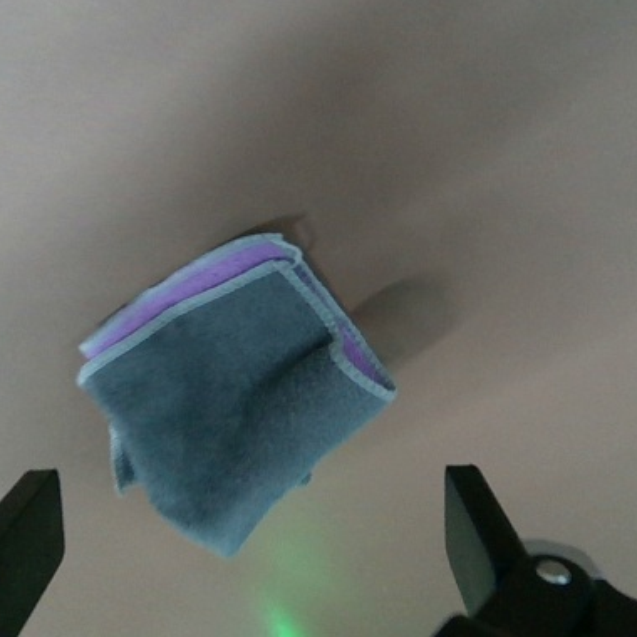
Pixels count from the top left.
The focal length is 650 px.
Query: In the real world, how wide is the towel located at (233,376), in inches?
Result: It's about 4.4 in across.
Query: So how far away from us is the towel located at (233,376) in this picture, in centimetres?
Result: Approximately 30.8 cm.
